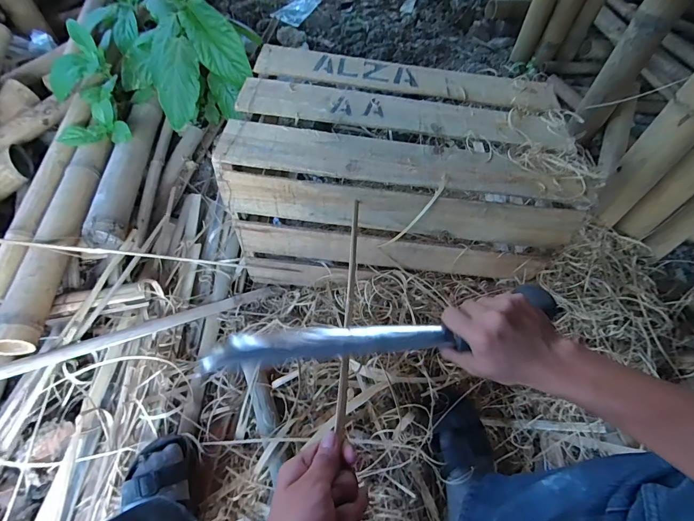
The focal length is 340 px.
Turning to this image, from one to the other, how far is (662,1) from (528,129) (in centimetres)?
65.2

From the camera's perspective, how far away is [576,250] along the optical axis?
695mm

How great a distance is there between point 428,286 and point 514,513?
37.2 centimetres

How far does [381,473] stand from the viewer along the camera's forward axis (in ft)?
1.878

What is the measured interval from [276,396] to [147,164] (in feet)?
2.198

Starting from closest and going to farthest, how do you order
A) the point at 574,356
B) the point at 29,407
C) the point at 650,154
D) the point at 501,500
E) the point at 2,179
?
the point at 574,356, the point at 501,500, the point at 29,407, the point at 650,154, the point at 2,179

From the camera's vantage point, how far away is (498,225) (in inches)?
21.95

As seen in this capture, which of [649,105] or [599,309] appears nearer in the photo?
[599,309]

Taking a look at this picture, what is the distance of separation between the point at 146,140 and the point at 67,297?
1.435ft

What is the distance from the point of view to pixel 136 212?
2.649 ft

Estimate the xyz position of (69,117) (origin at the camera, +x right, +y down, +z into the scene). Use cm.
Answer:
(-69.2, -35.5, 85.8)

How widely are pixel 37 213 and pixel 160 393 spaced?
48.2 cm

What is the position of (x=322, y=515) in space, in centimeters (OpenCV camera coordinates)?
(-1.8, 18.2, 24.6)

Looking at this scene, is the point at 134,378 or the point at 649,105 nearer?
the point at 134,378

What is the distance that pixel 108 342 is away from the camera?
0.663 meters

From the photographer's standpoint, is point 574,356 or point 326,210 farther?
point 326,210

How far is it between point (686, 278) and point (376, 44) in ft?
4.253

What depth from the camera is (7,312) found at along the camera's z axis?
0.594 meters

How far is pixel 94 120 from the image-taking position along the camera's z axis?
0.849 metres

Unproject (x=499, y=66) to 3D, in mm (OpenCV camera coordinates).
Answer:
(625, -796, 1413)

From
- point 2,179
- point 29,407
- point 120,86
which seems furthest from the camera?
point 120,86

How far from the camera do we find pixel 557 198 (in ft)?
1.711

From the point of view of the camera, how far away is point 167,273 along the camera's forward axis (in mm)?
803
